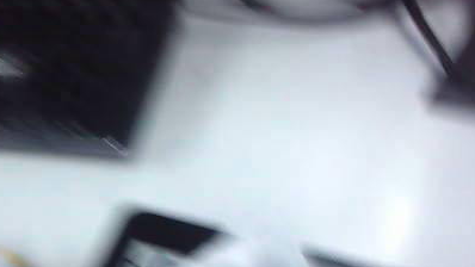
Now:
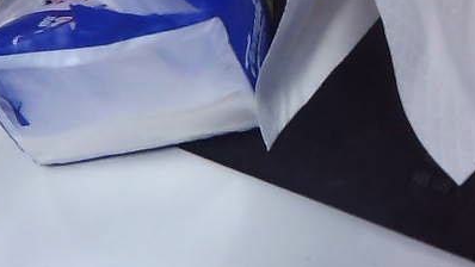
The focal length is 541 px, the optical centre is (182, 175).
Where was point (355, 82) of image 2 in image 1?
out of view
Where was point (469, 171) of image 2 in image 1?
out of view
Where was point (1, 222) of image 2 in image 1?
out of view
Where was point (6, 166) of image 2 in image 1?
out of view
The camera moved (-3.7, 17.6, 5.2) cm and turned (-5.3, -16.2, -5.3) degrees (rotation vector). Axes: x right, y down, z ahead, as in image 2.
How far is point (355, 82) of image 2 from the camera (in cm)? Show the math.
In image 1: out of view, so can't triangulate
Depth by eye ≈ 18.6 cm
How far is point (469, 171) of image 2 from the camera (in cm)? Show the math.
In image 1: out of view, so can't triangulate
Depth by eye ≈ 14.2 cm
